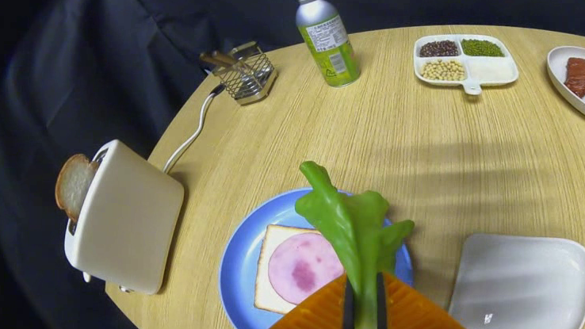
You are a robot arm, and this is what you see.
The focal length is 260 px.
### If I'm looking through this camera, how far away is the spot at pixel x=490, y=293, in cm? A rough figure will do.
14 cm

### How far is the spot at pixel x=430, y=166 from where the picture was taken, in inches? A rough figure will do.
10 in

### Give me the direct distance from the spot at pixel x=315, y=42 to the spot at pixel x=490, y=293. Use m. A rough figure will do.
0.41 m

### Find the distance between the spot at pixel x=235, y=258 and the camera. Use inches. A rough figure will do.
11 in

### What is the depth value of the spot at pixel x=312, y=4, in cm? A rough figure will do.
30 cm

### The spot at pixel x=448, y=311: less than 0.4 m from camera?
Yes

